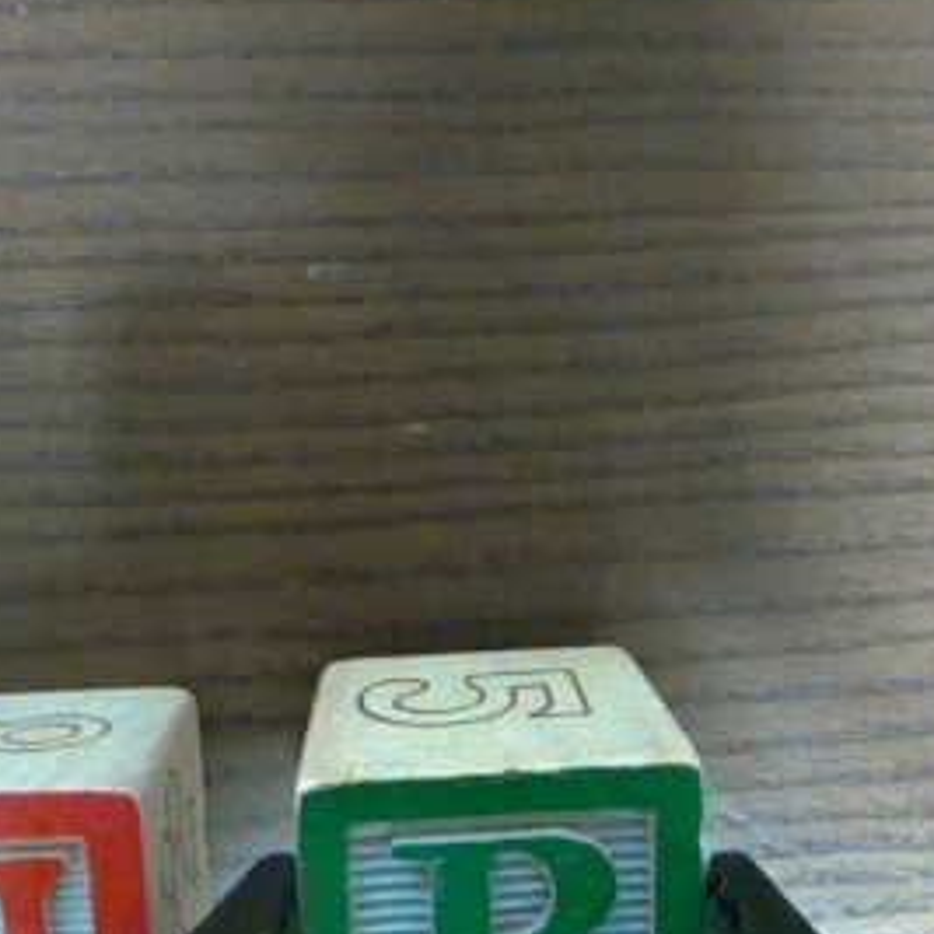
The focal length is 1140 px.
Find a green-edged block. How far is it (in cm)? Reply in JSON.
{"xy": [501, 767], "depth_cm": 8.0}
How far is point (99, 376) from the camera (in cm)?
10.9
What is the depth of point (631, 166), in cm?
11.3
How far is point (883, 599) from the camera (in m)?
0.120
